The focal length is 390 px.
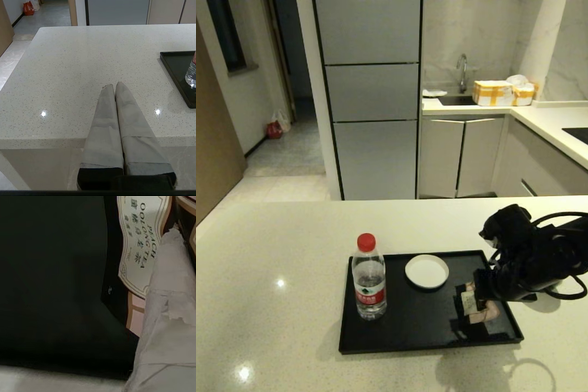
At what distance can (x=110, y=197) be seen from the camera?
121 millimetres

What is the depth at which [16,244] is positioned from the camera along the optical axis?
0.183 m

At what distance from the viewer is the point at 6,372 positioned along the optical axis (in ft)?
0.714

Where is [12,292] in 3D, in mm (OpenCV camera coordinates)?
(-39, -1, 193)

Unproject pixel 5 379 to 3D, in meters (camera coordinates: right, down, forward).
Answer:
(-0.048, 0.045, 0.219)

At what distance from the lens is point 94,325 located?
0.184m

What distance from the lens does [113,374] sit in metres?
0.189

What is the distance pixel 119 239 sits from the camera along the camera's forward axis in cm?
12.4

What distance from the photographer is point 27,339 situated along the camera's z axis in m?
0.202

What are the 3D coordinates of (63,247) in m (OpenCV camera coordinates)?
(-0.014, -0.020, 0.174)

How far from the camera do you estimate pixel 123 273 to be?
130 millimetres

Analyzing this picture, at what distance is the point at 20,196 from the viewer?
173mm
